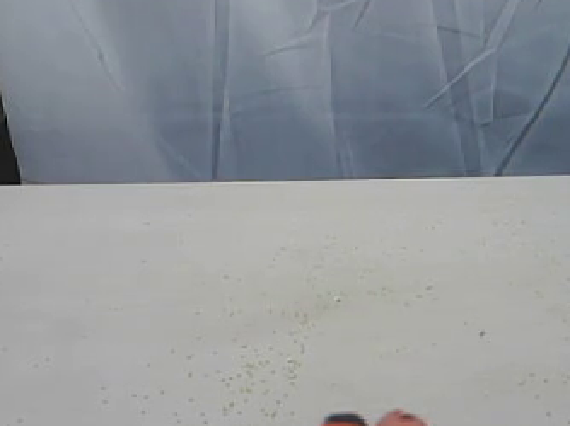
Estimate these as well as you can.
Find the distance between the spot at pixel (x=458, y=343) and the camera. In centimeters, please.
48.3
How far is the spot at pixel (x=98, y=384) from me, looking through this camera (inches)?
18.8
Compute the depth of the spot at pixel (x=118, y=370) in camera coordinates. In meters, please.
0.489
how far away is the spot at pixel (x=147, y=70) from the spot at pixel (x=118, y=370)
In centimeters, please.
38.5
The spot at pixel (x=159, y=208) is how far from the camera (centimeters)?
69.1
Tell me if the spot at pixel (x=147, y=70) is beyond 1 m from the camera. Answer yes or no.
No.
